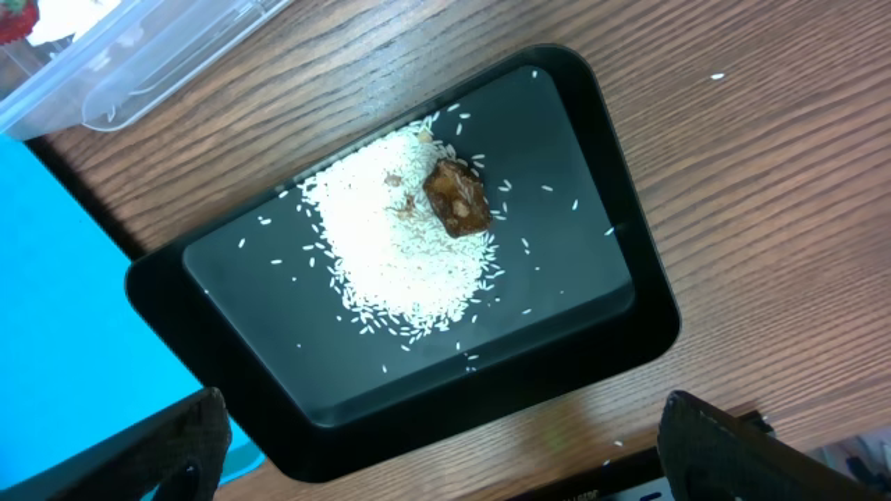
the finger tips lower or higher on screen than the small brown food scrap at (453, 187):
Lower.
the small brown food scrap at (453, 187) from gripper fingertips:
16.1cm.
